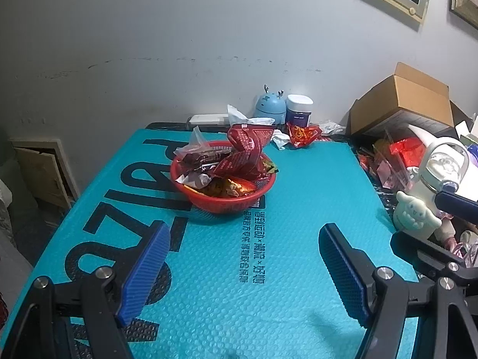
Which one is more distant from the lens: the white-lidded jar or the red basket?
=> the white-lidded jar
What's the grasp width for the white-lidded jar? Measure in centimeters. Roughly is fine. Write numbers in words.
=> seven centimetres
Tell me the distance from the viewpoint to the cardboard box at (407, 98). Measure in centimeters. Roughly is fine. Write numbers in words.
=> forty-four centimetres
